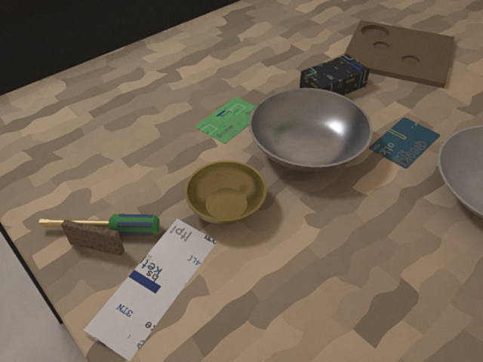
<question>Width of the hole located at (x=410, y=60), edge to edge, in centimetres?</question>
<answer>3</answer>
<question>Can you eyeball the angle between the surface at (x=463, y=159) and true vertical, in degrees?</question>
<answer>57</answer>
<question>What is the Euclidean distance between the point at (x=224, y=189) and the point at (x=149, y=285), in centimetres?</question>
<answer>14</answer>
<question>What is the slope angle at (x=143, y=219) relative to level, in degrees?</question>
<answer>8</answer>
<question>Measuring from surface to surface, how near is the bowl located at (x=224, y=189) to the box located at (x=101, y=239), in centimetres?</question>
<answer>8</answer>
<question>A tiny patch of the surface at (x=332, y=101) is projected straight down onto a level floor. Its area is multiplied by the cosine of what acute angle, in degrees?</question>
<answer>61</answer>
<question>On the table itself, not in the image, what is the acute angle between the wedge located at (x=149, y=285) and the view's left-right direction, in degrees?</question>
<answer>61</answer>
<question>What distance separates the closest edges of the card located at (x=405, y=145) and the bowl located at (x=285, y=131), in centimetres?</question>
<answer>2</answer>
